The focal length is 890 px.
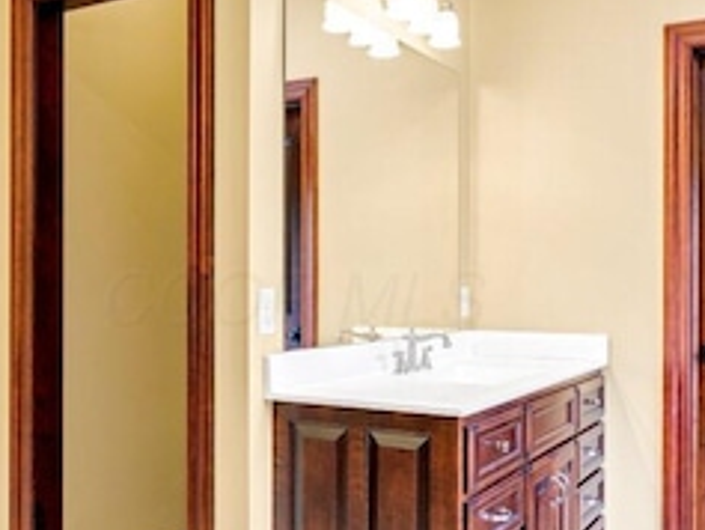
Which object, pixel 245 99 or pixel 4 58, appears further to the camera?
pixel 4 58

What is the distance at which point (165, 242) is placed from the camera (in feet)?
11.6

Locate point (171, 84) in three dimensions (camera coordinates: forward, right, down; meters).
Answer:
(3.58, -0.74, -0.72)

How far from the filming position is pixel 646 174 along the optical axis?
3.44 m

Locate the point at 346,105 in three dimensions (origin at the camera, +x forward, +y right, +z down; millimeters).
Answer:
(2851, -27, -502)

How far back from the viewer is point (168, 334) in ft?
12.0

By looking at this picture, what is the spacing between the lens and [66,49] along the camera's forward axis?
10.1 ft

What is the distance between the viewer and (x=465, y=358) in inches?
140

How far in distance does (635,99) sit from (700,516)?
1590 mm

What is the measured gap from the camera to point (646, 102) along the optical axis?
3.46 meters

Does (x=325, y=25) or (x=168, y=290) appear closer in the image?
(x=325, y=25)

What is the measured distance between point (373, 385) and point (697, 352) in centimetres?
149

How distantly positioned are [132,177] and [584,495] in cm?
202

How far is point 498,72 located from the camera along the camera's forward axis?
3747 mm

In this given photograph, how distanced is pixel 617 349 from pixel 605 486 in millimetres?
528

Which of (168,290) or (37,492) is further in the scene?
(168,290)

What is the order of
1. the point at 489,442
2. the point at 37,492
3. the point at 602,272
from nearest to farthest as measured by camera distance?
the point at 489,442 → the point at 37,492 → the point at 602,272

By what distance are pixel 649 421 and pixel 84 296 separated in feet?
7.07

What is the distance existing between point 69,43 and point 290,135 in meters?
1.08

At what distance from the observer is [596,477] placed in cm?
334

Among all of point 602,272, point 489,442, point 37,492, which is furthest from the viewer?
point 602,272

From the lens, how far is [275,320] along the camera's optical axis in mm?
2422

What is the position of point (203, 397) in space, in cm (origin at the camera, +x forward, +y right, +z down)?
(239, -41, 36)
